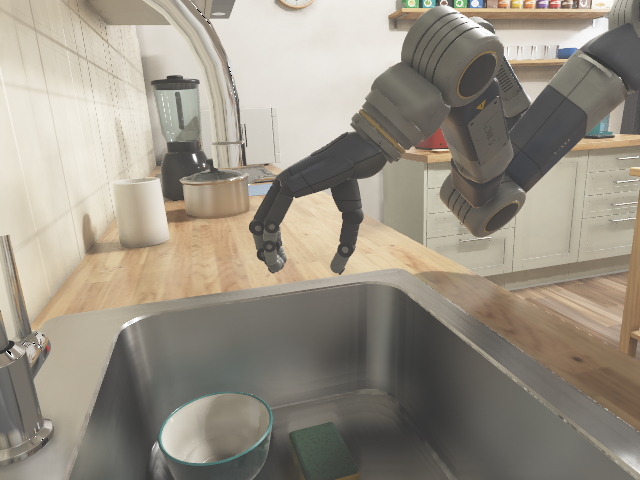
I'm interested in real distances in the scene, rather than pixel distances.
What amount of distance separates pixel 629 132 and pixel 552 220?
117.9cm

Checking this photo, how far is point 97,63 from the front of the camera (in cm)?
125.9

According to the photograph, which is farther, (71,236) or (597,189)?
(597,189)

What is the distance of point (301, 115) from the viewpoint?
9.328 feet

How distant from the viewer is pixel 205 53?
32.4cm

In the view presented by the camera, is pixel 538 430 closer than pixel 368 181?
Yes

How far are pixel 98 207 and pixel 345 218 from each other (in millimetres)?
804

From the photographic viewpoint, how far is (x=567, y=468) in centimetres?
36.0

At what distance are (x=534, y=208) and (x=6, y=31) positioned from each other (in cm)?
275.7

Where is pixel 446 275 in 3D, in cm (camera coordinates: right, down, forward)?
(18.9, 5.3, 68.6)

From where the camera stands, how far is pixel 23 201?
618mm

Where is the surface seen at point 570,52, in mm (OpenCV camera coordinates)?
(1663, -1245, 3046)

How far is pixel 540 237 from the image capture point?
9.317ft

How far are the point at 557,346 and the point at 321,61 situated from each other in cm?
262.6

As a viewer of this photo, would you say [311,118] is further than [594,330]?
Yes

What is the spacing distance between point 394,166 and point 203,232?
2.041m

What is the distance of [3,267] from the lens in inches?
15.23

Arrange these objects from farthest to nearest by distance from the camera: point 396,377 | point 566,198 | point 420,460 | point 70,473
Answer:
point 566,198 > point 396,377 > point 420,460 > point 70,473

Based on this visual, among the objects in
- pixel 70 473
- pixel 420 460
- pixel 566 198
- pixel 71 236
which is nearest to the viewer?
pixel 70 473

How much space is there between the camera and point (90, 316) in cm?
60.1

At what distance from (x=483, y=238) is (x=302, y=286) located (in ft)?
7.321

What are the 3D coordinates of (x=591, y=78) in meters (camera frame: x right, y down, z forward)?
(0.327, -0.194, 0.552)

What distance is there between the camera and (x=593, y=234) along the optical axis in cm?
294.4
